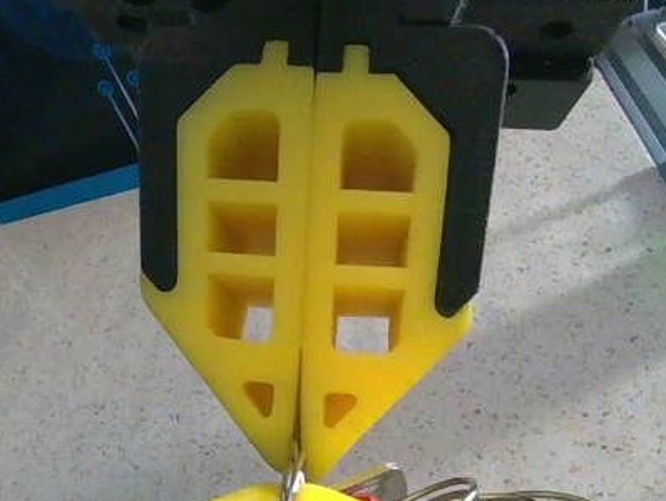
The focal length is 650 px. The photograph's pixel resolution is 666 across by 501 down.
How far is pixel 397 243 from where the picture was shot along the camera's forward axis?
0.10 meters

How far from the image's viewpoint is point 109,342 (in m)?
0.53

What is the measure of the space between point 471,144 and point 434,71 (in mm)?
11

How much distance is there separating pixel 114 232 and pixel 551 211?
410 mm

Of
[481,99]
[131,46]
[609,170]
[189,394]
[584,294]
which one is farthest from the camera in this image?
[609,170]

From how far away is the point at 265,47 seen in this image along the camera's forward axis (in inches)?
3.70

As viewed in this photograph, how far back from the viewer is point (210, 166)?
0.10 meters

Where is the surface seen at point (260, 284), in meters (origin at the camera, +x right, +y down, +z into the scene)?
(-0.011, 0.005, 0.098)

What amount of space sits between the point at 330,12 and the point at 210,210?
32mm

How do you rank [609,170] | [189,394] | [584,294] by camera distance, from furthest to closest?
[609,170]
[189,394]
[584,294]

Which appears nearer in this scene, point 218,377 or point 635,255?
point 218,377

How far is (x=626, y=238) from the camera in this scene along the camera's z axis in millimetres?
450

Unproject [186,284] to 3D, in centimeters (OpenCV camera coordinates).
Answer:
(-2.2, 0.5, 9.7)

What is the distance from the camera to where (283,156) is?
0.308 ft

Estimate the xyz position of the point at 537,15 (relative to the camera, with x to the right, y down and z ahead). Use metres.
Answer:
(0.035, -0.040, 0.116)

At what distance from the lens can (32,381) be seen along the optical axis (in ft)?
1.70

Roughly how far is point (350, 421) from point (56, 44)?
2.221ft

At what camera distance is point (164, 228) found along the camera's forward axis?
96 mm

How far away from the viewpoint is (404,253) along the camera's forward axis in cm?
9.7

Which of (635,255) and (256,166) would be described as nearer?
(256,166)

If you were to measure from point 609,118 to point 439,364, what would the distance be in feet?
0.89

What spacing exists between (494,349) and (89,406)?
0.30 m

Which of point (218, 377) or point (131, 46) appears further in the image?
point (131, 46)
